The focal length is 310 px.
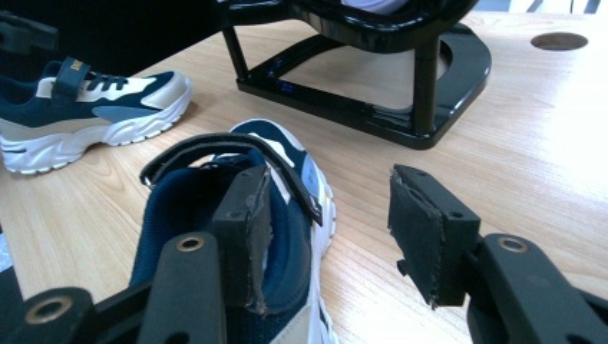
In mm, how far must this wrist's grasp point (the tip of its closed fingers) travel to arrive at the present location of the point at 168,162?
83

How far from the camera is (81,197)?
1.012 feet

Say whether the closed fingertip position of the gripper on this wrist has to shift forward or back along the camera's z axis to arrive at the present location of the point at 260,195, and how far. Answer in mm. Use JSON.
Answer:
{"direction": "back", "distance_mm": 28}

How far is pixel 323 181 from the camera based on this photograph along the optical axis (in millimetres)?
230

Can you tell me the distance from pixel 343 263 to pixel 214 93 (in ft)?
1.021

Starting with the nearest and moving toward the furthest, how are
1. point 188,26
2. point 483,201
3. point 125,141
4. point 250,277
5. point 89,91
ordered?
point 250,277
point 483,201
point 89,91
point 125,141
point 188,26

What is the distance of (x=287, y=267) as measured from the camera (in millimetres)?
111

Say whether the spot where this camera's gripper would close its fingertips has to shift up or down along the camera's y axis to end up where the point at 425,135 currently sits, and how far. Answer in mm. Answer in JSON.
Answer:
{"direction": "up", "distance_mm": 36}

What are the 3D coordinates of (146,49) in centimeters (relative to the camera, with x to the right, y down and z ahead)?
(-44.6, -34.9, 88.5)

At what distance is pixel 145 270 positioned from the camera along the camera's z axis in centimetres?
11.1

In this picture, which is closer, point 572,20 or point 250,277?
point 250,277

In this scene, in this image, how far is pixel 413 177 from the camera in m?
0.090

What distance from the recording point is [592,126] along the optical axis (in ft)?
0.786

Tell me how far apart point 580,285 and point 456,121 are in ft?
0.512

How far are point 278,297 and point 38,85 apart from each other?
0.358 m

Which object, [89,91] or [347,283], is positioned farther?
[89,91]

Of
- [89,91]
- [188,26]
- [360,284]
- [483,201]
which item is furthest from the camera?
[188,26]

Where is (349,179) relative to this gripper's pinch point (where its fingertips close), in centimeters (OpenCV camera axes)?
(2.8, 0.0, 13.9)

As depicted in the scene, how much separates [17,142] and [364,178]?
14.57 inches

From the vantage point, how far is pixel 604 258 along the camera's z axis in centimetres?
16.8

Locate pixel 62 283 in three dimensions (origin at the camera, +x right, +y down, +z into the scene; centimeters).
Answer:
(-18.1, 8.4, 23.2)

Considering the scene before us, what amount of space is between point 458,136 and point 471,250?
217 millimetres

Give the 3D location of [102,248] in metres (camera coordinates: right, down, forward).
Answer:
(-0.162, 0.063, 0.250)

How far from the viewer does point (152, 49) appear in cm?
89.2

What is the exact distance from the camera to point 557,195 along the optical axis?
20.2 centimetres

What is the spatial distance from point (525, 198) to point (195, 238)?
0.218m

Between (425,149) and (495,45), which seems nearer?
(425,149)
